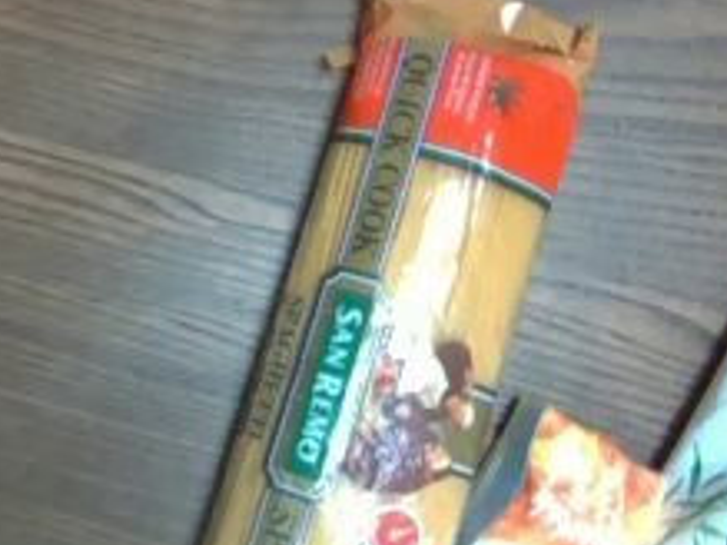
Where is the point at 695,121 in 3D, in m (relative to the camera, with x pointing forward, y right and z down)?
(0.460, 0.129, -0.061)

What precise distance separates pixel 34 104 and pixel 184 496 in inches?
6.32

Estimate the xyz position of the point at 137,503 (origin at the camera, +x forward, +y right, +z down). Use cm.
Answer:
(40.4, -8.5, 8.6)

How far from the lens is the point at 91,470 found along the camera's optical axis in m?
0.402

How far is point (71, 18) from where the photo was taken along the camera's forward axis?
411 millimetres

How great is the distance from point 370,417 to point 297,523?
44 mm

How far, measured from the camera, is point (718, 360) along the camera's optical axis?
1.489 feet

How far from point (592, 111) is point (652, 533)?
15.9 cm

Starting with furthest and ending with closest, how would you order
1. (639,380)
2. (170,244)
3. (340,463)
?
1. (639,380)
2. (170,244)
3. (340,463)

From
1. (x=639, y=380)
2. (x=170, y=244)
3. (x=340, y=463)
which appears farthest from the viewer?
(x=639, y=380)

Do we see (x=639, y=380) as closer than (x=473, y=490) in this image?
No

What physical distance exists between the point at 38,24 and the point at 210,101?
7.6 centimetres

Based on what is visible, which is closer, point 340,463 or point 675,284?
point 340,463

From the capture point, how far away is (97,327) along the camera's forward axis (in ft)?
1.330

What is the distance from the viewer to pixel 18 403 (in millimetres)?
397

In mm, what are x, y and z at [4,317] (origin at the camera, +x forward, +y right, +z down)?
(398, -136, 18)

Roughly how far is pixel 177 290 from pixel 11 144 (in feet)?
0.283

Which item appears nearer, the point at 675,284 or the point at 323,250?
the point at 323,250

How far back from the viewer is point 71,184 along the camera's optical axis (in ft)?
1.334

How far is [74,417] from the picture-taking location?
0.402 meters

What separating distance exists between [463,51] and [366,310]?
0.102 meters

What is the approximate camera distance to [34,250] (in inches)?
15.83

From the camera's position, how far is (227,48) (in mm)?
423
